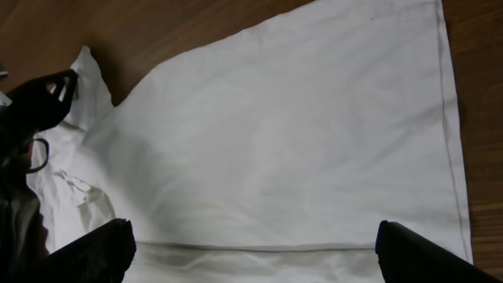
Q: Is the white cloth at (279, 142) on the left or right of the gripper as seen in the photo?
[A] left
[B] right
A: B
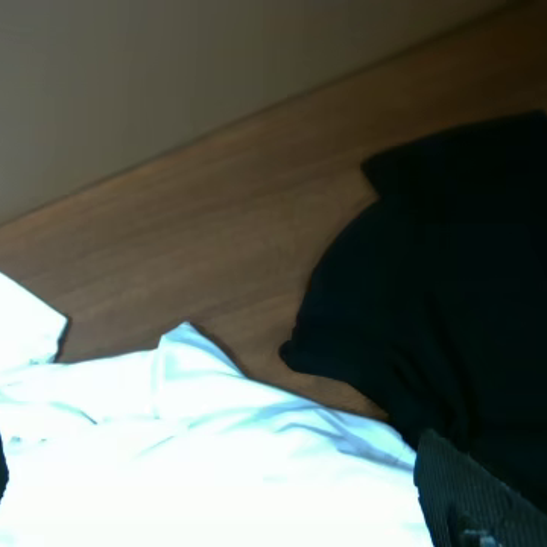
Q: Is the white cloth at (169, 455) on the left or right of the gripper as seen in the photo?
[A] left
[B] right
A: A
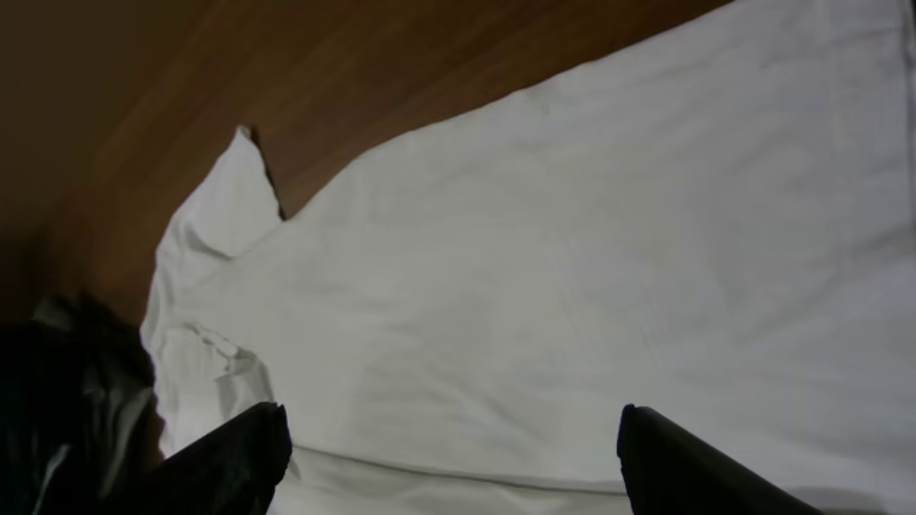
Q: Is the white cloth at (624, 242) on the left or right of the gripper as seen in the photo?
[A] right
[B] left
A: A
